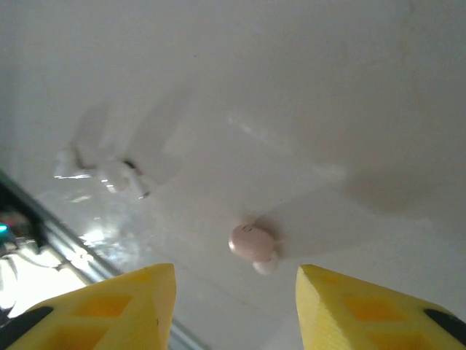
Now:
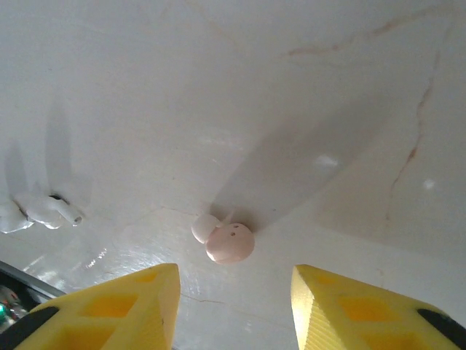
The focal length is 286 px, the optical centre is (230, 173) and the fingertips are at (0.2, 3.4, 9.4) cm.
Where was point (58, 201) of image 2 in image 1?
[132, 170]
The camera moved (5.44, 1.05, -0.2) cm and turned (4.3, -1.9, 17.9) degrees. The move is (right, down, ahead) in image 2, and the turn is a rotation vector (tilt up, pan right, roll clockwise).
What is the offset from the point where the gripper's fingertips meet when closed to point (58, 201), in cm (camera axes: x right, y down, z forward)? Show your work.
Match in image 1: (132, 170)
Lens distortion: small
Corrected for the turn = (132, 170) rotated by (-4.3, 1.9, -17.9) degrees = (149, 220)
Shift in x = 149 − 58 = 91 px
Pixels from centre = 149 − 230 = -81 px
Depth = (focal length × move right − pixels from centre × move ahead) / shift = (286 × 5.44 − (-81) × (-0.2)) / 91 = (1555.84 − 16.2) / 91 = 1539.64 / 91 = 16.9 cm
Right of the camera = (x − centre x) × depth / focal length = (58 − 230) × 16.9 / 286 = -10.2 cm
Down from the camera = (y − centre y) × depth / focal length = (201 − 173) × 16.9 / 286 = 1.7 cm
From the fingertips = (right, down, depth) − fingertips = (-10.2, 1.7, 16.9) − (0.2, 3.4, 9.4) = (-10.4, -1.7, 7.5) cm
Is that point where the fingertips would close? no
